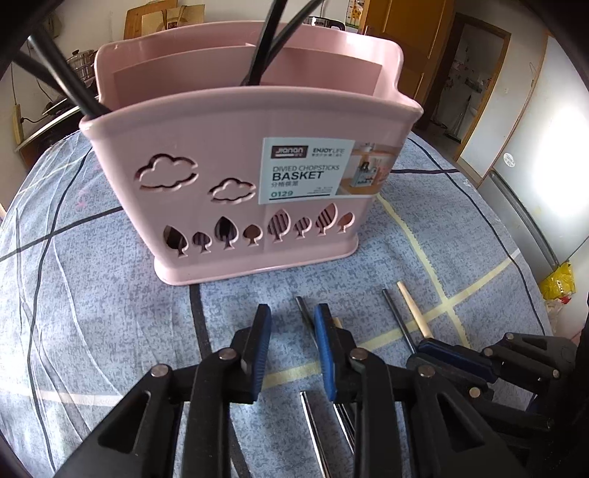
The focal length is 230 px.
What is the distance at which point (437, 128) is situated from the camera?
2.410m

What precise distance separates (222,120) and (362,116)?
0.051 metres

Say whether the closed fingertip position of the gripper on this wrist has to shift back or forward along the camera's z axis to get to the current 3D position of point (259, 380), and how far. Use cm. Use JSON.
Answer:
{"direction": "back", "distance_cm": 5.6}

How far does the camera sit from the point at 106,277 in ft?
0.392

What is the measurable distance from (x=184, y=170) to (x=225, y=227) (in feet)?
0.151

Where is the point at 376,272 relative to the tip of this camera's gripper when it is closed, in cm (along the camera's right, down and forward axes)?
(5.9, -2.1, 1.8)

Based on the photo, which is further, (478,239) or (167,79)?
(478,239)

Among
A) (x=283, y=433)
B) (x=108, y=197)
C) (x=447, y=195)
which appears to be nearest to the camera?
(x=283, y=433)

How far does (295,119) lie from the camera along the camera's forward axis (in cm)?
6.8

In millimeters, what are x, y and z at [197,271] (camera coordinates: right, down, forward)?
(-56, 11, 128)

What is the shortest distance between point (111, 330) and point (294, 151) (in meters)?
0.143

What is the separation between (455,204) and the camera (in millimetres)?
217

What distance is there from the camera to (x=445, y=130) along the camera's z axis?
2477 millimetres

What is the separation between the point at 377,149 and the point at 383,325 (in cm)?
10.2

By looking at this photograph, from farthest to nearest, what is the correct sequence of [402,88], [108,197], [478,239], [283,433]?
[402,88]
[478,239]
[108,197]
[283,433]

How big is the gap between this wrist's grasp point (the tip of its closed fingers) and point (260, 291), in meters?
0.022

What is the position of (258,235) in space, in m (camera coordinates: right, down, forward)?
(-0.018, -0.009, 0.122)

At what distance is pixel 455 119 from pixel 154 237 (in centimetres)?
410.0

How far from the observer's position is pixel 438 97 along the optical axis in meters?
1.995

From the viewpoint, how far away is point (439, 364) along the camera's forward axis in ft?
0.315

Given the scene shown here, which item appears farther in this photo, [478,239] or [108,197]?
[478,239]

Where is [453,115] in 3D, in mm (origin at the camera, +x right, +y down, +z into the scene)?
(2496, -2116, 2320)

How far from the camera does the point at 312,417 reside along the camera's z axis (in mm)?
95

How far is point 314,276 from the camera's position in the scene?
14.3cm

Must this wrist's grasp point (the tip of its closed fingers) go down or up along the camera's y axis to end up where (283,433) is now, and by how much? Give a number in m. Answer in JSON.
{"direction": "down", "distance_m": 0.057}

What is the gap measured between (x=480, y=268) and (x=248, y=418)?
231 millimetres

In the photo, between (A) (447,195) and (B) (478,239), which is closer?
(B) (478,239)
